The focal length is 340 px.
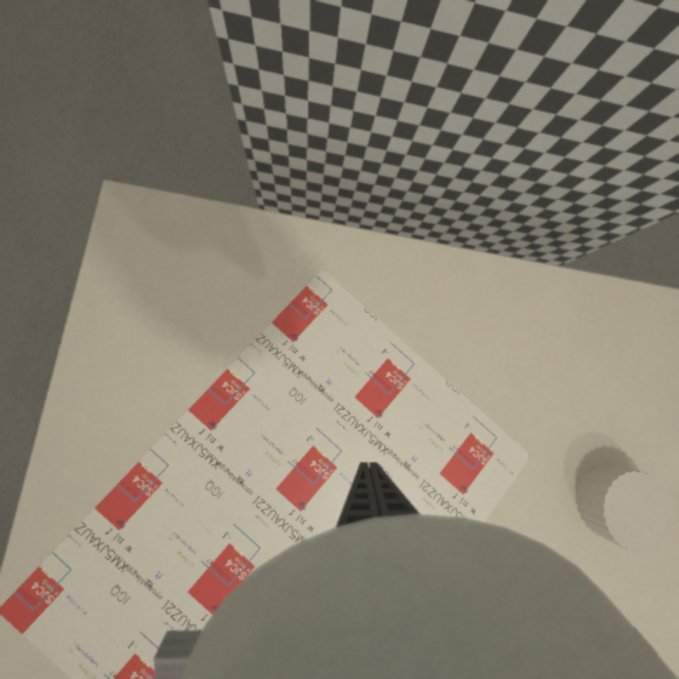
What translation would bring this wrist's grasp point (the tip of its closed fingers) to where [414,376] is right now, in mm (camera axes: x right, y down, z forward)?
(44, -26, 117)

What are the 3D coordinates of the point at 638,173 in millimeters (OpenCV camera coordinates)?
(488, -270, 562)

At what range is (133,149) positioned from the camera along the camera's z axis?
1.136 m

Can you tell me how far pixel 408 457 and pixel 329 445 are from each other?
5.8cm

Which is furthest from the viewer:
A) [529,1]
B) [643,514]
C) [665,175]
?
[665,175]

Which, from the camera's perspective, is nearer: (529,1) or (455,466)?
(455,466)

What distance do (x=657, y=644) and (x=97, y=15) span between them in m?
1.945

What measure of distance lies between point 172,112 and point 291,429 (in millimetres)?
1356

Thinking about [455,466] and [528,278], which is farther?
[528,278]

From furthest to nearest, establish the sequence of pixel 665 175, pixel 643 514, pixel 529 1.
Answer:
pixel 665 175 > pixel 529 1 > pixel 643 514

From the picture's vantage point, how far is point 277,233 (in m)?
0.258

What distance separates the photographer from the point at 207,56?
1.206m

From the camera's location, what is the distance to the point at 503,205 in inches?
27.59

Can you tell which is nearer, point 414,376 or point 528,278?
point 414,376

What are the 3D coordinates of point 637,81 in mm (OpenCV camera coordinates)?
(359, -311, 414)

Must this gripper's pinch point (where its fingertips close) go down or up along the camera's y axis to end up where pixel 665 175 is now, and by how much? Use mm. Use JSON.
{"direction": "up", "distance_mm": 319}

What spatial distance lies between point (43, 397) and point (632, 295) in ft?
4.426

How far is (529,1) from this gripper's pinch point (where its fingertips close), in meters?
0.486

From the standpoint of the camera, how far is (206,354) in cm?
24.1

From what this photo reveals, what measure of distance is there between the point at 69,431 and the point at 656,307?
1.482ft

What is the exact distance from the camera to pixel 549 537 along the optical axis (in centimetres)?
25.1

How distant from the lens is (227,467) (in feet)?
0.765

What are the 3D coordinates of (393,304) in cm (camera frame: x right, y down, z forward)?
(4.1, -2.6, 26.0)

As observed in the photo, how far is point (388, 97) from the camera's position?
1.599 ft

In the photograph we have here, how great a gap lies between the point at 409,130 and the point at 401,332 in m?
0.435

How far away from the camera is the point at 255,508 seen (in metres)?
0.232
